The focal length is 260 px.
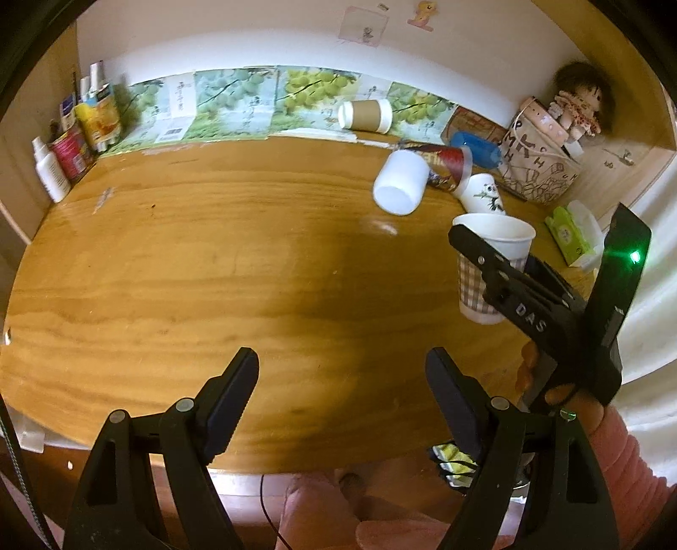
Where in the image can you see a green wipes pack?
(571, 233)

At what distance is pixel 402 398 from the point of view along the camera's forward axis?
22.3cm

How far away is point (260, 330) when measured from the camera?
0.224m

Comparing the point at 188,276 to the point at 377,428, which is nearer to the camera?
the point at 377,428

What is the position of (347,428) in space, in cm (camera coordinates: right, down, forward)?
(0.7, 12.6, 20.0)

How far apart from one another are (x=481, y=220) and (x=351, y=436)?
22.3cm

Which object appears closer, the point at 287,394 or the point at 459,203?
the point at 287,394

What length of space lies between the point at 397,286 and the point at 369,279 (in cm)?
3.3

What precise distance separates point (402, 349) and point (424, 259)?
0.118 meters

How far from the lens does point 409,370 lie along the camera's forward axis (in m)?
0.237

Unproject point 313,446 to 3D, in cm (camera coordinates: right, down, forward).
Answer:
(-2.2, 13.8, 18.7)

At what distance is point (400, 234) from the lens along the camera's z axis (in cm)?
31.6

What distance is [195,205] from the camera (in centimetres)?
27.0

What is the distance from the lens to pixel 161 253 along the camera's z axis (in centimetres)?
23.4

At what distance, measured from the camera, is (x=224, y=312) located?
22.4 cm

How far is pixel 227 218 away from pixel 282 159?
13.0 cm

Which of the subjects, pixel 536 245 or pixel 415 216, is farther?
pixel 536 245

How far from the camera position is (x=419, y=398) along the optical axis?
0.225m
